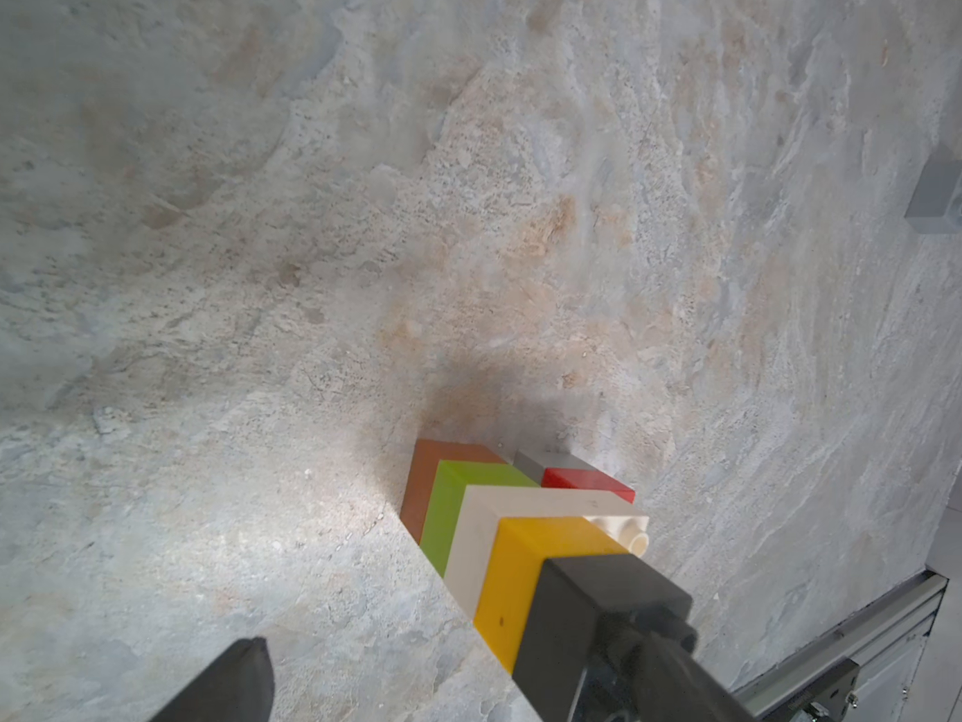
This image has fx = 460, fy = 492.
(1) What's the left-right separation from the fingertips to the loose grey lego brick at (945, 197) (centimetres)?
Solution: Should be 29.1 cm to the right.
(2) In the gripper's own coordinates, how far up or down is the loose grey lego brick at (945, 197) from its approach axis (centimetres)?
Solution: Go 6.1 cm up.
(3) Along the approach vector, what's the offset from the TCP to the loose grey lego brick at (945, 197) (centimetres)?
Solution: 23.1 cm ahead.
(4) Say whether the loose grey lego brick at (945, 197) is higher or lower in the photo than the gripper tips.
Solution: In the photo, the loose grey lego brick at (945, 197) appears higher than the gripper tips.
